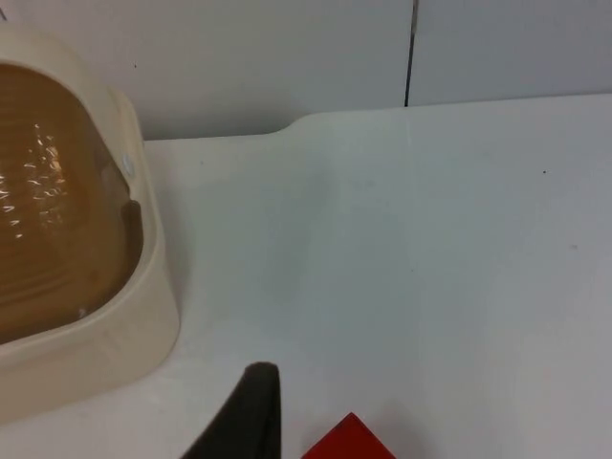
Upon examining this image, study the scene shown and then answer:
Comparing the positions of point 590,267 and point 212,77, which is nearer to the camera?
point 590,267

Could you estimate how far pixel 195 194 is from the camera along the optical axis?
0.62 metres

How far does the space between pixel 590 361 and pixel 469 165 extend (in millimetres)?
233

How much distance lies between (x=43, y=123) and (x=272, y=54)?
30.8cm

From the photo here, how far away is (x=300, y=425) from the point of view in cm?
46.6

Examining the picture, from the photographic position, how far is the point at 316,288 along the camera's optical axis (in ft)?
1.77

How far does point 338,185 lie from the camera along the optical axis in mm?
613

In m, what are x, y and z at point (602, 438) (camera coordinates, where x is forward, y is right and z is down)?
(0.445, 0.225, 0.146)

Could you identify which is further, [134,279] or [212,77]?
[212,77]

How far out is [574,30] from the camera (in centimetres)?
60.1

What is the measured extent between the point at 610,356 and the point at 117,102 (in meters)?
0.46

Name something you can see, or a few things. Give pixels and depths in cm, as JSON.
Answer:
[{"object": "red block", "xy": [349, 442], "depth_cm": 40.9}]

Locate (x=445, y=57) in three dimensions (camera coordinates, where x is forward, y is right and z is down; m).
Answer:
(0.626, 0.149, -0.201)

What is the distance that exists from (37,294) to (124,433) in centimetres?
15.8

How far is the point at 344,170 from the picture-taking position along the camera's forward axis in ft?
2.05

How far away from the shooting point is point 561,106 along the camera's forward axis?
2.165 ft

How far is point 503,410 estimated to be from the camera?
46.2cm

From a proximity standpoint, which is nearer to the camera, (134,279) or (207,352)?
(134,279)
